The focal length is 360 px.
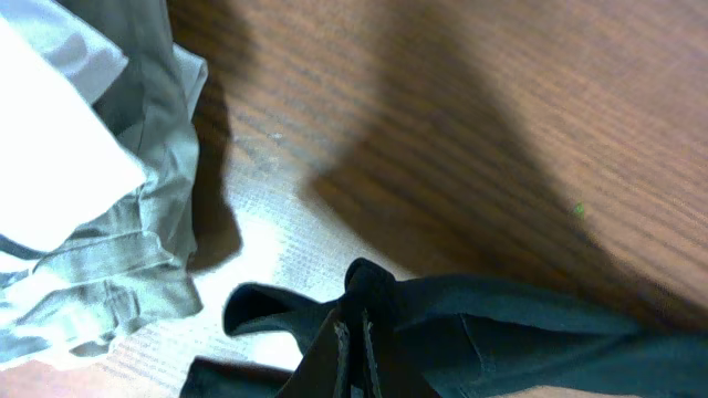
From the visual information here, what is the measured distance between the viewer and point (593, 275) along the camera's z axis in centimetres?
25.6

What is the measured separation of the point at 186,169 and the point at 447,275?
0.177 meters

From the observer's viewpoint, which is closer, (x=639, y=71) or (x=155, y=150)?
(x=155, y=150)

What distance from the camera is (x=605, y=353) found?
255 millimetres

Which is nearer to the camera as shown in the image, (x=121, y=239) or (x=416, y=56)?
(x=121, y=239)

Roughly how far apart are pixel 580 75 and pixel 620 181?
7.8 centimetres

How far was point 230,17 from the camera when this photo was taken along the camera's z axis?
21.0 centimetres

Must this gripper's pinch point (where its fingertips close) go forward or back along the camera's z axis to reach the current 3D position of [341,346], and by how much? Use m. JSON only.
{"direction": "back", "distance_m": 0.024}

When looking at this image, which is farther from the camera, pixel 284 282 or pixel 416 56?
pixel 284 282

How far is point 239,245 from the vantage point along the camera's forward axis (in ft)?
0.787

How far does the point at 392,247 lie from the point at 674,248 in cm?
20.3

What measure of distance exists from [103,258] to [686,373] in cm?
39.5

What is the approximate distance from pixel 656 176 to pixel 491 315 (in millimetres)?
147

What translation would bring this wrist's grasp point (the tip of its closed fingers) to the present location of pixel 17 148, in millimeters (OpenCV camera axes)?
(-105, -50, 16)

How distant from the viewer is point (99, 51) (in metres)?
0.137

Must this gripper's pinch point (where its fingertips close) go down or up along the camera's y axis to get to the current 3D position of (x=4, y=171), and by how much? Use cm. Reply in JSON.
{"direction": "up", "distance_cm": 4.2}

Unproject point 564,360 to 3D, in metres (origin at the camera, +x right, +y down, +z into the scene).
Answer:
(0.149, 0.116, 0.256)

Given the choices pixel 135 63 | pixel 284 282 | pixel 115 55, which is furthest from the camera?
pixel 284 282

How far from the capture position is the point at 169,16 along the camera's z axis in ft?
0.684

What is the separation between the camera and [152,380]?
25.9 cm

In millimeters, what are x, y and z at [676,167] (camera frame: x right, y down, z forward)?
(217, -22, 241)

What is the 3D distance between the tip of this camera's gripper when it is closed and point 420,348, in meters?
0.179

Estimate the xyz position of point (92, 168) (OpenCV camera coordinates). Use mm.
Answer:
(-97, -11, 130)

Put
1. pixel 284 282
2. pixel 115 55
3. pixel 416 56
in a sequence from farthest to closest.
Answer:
pixel 284 282 > pixel 416 56 > pixel 115 55

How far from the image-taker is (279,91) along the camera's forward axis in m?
0.220

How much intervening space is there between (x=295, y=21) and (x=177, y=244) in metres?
0.144

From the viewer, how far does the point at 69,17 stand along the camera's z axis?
138 mm
